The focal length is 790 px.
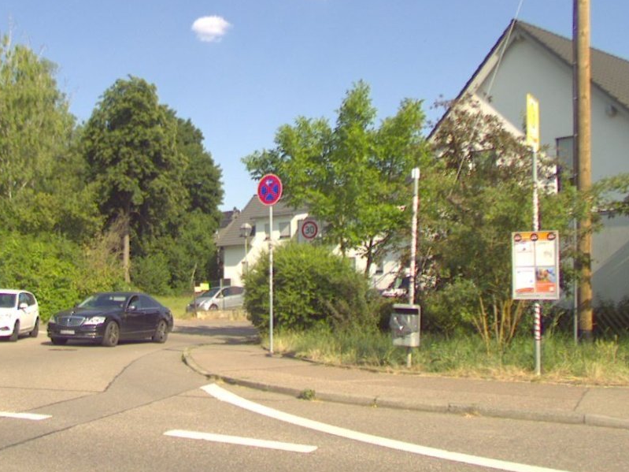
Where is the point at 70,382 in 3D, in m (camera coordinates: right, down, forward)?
(-3.56, 2.09, 11.08)

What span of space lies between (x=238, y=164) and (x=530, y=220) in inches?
530

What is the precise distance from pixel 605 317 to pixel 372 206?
8.34 m

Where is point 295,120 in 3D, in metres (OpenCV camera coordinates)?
(-0.61, -3.23, 23.20)

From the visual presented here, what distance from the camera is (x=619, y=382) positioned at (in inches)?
392

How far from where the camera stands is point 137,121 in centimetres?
6522

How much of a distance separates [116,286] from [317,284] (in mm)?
18498

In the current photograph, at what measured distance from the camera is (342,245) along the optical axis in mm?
23872

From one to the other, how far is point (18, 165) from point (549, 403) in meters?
34.3

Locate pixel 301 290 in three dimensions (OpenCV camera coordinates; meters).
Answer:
(-0.35, 1.28, 19.44)

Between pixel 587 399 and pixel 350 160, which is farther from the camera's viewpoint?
pixel 350 160

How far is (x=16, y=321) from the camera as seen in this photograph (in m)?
21.2

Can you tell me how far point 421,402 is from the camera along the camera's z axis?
8734 millimetres

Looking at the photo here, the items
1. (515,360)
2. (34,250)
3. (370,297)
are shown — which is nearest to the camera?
(515,360)

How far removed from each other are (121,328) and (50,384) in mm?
10211

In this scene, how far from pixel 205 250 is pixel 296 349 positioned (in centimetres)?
5924

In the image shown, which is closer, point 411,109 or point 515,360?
point 515,360

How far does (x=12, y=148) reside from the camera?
120 ft

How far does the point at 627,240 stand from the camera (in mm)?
17186

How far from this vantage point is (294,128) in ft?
75.3

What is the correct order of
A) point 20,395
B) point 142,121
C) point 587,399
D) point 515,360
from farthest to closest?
1. point 142,121
2. point 515,360
3. point 20,395
4. point 587,399

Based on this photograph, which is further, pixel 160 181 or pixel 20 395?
pixel 160 181

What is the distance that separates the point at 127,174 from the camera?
66863mm
